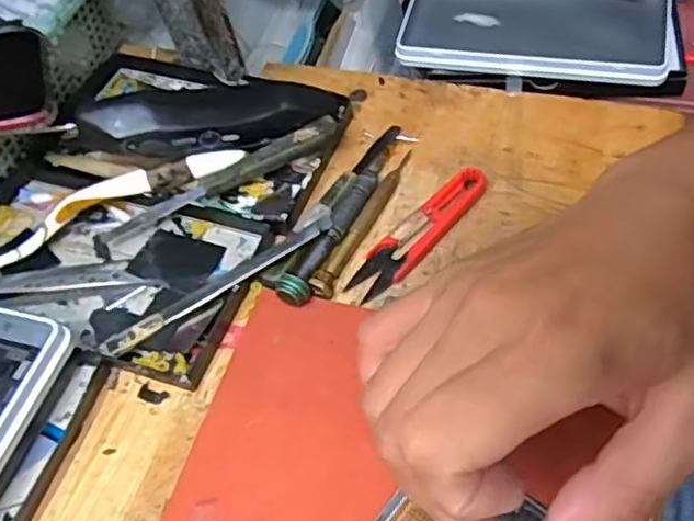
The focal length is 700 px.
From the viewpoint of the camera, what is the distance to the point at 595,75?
437 mm

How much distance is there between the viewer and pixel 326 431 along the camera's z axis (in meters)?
0.33

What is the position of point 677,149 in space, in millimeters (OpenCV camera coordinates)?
(125, -42, 252)

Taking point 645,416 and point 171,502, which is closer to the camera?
point 645,416

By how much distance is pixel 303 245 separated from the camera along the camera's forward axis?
14.88 inches

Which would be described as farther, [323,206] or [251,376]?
[323,206]

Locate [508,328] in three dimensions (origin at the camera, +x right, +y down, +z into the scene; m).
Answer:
(0.047, 0.020, 0.198)

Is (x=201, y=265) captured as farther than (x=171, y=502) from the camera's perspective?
Yes

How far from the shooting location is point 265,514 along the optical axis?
318 mm

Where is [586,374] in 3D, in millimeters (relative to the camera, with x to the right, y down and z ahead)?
(66, 32, 188)

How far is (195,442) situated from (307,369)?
62 mm

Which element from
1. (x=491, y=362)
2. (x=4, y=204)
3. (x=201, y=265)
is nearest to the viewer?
(x=491, y=362)

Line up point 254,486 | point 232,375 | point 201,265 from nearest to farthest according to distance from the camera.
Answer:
point 254,486 → point 232,375 → point 201,265

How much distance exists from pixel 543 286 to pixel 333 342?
0.547ft

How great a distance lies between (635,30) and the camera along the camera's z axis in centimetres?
48.7

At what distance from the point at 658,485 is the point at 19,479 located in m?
0.29

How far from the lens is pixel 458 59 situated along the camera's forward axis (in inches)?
18.10

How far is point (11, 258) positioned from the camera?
16.02 inches

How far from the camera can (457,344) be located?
0.671 feet

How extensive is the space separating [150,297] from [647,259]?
27.2 centimetres

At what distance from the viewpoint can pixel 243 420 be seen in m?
0.34

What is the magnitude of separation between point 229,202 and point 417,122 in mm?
127

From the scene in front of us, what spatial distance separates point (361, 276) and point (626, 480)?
207mm
